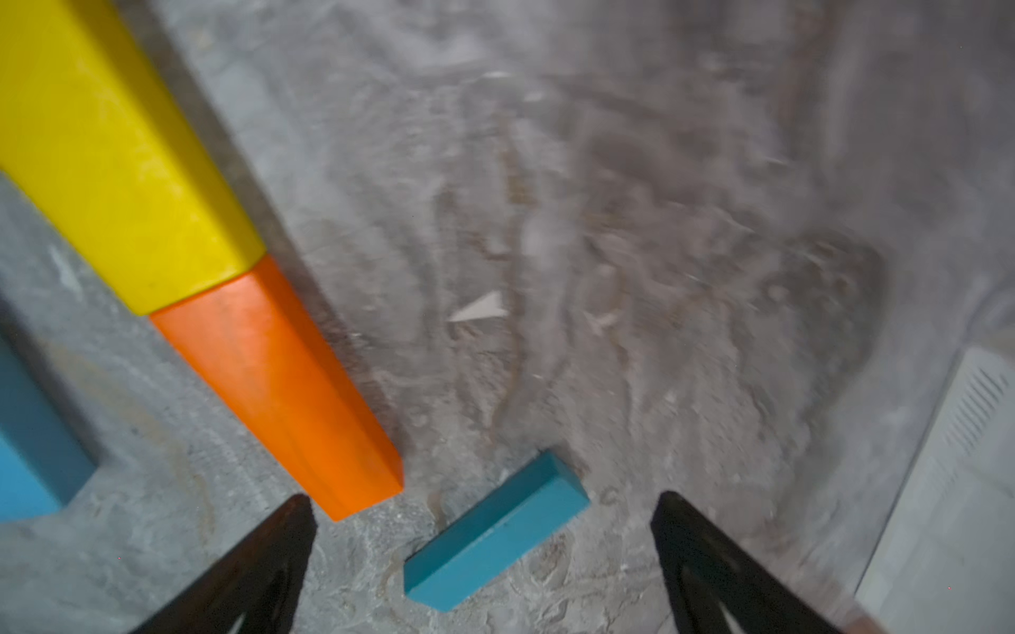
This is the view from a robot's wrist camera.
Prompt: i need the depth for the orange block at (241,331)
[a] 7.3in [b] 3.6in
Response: [b] 3.6in

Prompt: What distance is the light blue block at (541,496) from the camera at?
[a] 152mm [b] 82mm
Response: [a] 152mm

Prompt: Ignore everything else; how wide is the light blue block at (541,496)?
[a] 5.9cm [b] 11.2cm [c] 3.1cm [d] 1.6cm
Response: [c] 3.1cm

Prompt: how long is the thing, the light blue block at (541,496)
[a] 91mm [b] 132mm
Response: [a] 91mm

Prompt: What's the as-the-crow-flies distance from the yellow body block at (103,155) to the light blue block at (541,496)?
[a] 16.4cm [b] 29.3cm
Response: [a] 16.4cm

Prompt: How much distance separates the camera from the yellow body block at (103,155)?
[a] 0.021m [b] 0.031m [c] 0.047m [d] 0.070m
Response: [d] 0.070m

